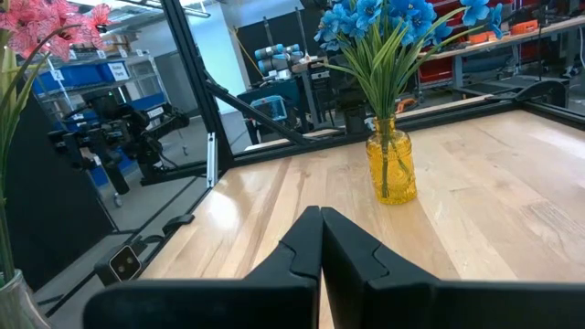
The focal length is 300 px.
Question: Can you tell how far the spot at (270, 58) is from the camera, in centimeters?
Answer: 273.3 centimeters

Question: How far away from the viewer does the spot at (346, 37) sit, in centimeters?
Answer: 35.9 centimeters

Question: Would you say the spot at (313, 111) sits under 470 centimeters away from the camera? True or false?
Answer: true

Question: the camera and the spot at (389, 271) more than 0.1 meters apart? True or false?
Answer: false

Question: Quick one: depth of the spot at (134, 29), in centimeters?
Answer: 435.3 centimeters

